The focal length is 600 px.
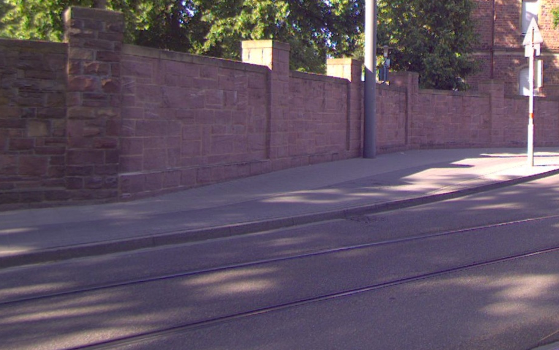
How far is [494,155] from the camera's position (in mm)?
17720

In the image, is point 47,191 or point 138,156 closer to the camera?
point 47,191

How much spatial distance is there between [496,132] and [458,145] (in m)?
3.20

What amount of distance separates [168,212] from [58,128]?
227 cm

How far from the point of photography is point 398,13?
82.8 ft

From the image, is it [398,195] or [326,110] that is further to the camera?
[326,110]

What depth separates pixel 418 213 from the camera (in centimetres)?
898

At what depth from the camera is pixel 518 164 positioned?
49.9 ft

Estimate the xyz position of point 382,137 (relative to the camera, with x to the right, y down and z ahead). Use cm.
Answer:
(328, -113, 1902)

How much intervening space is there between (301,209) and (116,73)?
3466mm

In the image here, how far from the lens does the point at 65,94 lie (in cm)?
923

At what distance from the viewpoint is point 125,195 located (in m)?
9.68

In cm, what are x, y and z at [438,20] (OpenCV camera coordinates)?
(688, -640, 2511)

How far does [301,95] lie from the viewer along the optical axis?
567 inches

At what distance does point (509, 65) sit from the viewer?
134 feet

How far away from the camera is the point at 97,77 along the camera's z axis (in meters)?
9.37

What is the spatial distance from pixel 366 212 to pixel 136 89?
4.04 meters

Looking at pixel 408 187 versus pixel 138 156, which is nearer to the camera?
pixel 138 156

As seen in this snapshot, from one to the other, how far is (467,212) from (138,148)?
524cm

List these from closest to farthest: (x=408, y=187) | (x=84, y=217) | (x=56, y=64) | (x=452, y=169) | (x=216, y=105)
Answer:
(x=84, y=217) < (x=56, y=64) < (x=408, y=187) < (x=216, y=105) < (x=452, y=169)

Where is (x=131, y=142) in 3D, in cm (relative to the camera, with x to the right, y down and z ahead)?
(-225, -51, 986)

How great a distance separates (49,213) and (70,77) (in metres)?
1.95

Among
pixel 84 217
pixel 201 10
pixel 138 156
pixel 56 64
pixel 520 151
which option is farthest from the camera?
pixel 201 10
